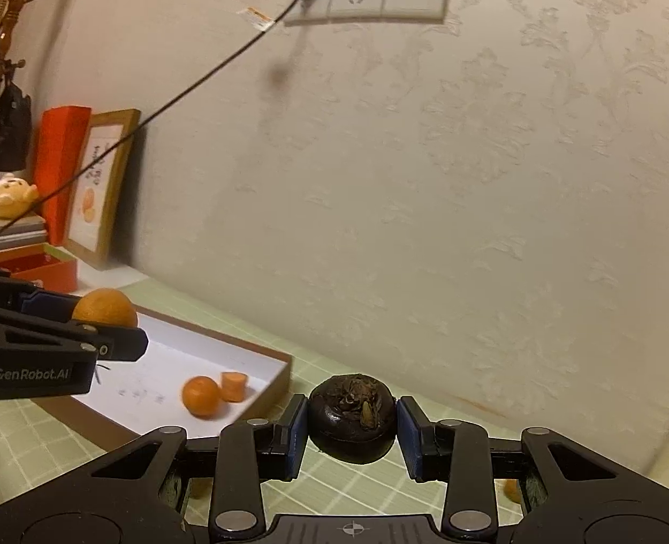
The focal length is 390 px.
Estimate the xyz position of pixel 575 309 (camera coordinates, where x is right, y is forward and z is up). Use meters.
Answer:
(0.282, 0.409, -0.039)

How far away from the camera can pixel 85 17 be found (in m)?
0.94

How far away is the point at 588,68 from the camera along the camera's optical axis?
35.8 centimetres

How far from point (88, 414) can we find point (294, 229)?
39.1 centimetres

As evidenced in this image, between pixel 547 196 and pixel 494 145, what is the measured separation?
8.7cm

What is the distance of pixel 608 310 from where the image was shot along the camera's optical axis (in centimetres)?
38.6

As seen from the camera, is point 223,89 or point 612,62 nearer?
point 612,62

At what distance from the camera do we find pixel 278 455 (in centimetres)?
9.2

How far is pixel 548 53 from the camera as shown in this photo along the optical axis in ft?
1.25

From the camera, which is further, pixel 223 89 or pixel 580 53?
pixel 223 89

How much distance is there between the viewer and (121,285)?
70.4 centimetres

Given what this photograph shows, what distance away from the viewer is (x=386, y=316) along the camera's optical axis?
1.765 ft

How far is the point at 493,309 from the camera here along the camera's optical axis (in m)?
0.46

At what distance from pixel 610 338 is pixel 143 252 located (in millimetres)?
863

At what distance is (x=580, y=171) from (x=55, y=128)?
114.8 centimetres

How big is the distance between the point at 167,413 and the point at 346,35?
542 mm

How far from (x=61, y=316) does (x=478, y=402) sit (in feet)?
1.56

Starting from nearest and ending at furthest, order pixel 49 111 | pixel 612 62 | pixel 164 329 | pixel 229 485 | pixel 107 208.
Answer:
pixel 229 485 < pixel 612 62 < pixel 164 329 < pixel 107 208 < pixel 49 111

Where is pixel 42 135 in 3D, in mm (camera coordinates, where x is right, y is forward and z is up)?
(-844, 879, 412)

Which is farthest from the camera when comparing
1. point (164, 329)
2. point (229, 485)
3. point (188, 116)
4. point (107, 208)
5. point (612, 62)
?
point (107, 208)

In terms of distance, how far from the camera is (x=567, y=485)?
0.06m

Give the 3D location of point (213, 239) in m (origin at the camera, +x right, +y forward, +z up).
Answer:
(-0.214, 0.686, 0.059)

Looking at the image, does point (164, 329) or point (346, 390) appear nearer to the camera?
point (346, 390)
